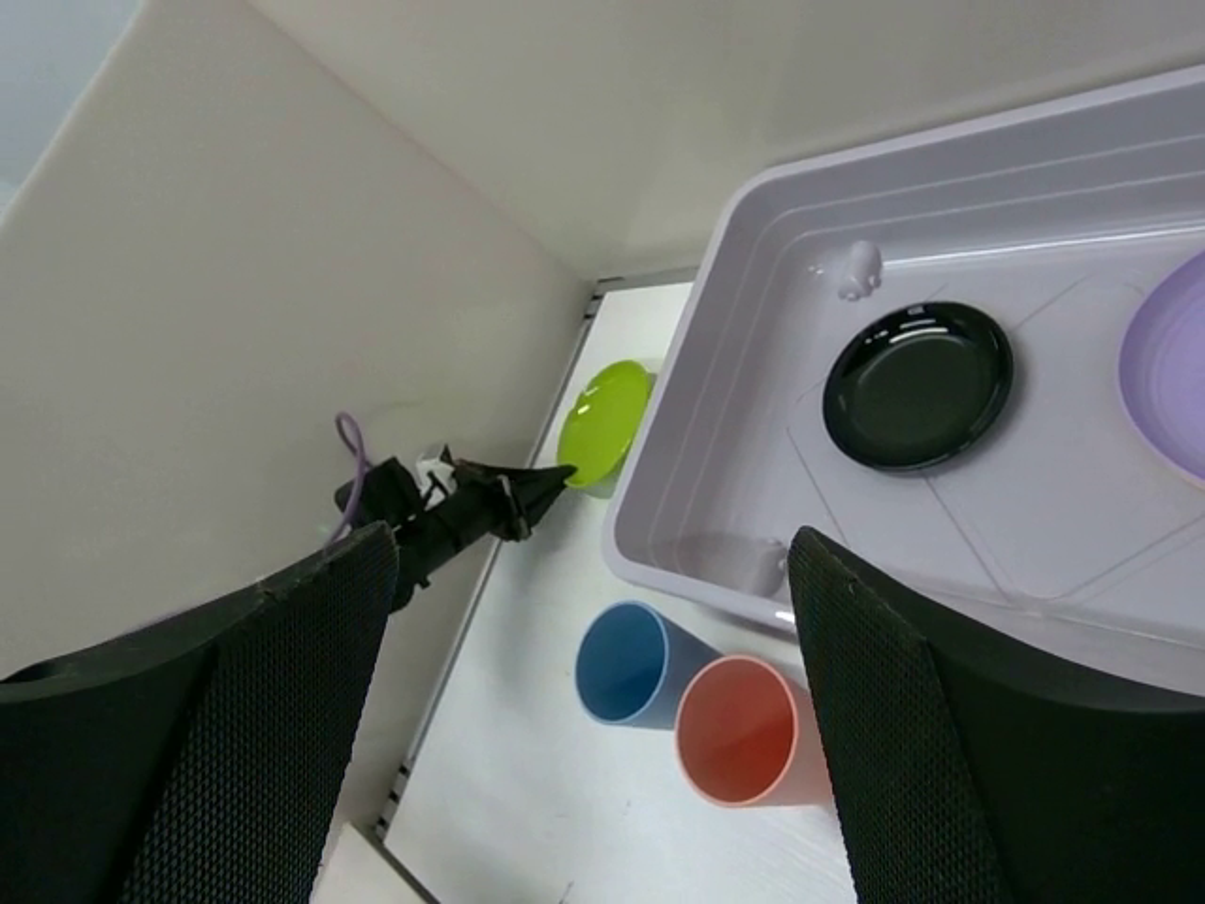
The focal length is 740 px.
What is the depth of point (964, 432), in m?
0.534
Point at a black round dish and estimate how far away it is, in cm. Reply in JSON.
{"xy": [917, 387], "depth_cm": 58.6}
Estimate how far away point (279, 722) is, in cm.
9.9
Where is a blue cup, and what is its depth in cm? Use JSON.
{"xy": [637, 660], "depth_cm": 56.8}
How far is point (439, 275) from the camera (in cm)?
86.4
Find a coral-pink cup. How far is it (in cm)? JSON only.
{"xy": [746, 733], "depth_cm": 49.4}
